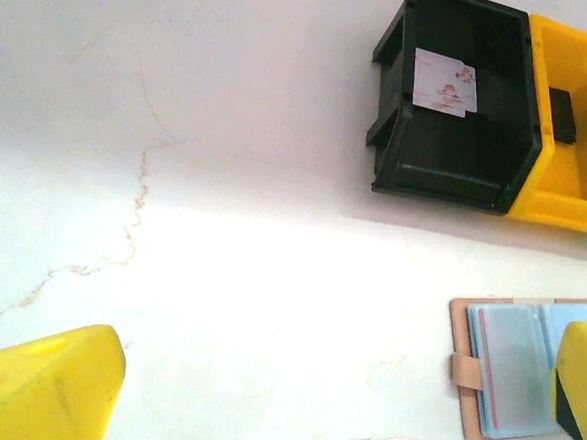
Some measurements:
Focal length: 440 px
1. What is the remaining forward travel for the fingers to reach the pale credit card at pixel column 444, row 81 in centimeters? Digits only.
35.6
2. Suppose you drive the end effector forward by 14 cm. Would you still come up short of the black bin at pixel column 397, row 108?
yep
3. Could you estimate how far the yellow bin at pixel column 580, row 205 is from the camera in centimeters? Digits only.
36.7
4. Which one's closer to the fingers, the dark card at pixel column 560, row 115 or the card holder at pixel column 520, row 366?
card holder
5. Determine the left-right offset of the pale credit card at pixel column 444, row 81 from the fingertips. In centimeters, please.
10.5 to the right
